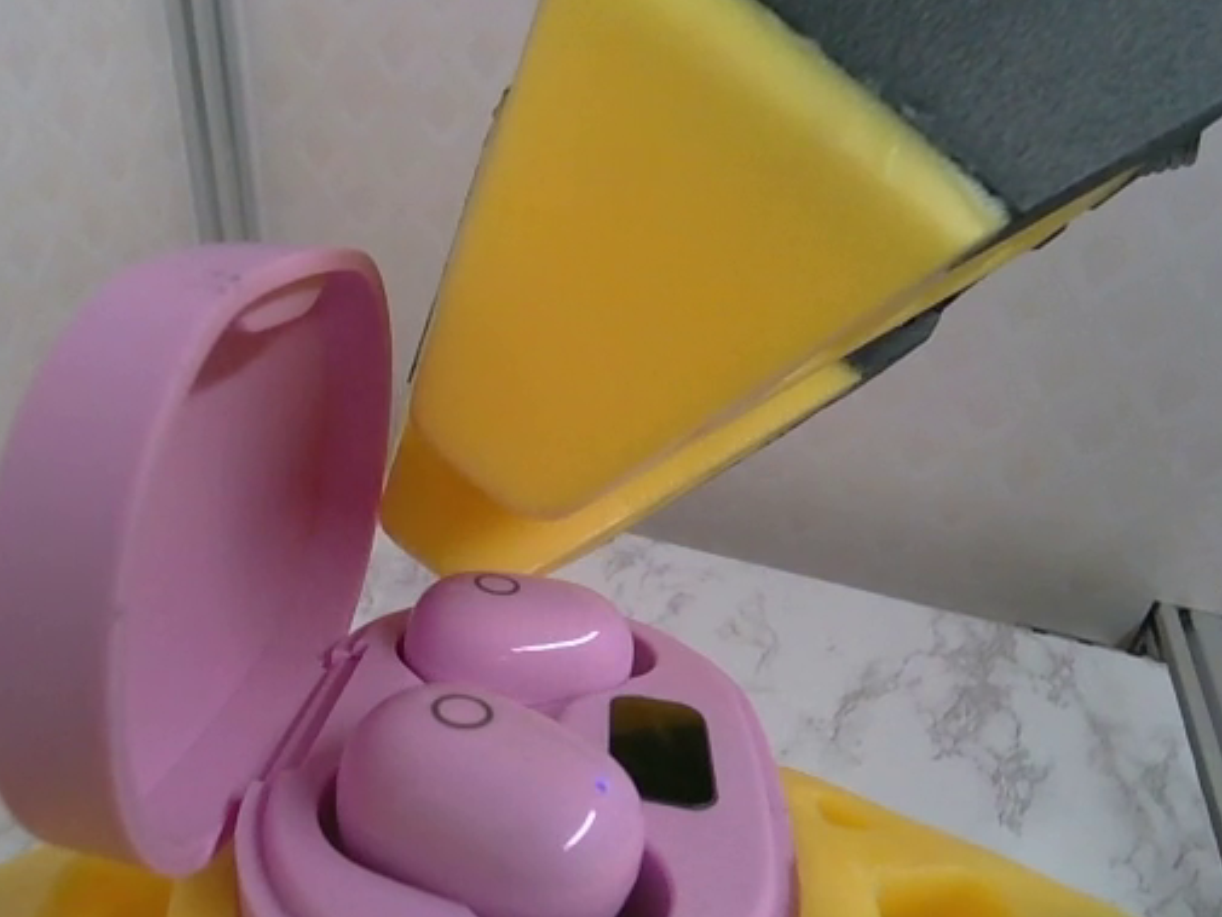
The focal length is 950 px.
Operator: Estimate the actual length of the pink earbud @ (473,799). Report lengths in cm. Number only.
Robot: 2
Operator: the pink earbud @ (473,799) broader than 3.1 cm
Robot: no
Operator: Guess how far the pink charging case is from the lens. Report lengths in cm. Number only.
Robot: 7
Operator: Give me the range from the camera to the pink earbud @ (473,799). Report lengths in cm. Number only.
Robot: 6
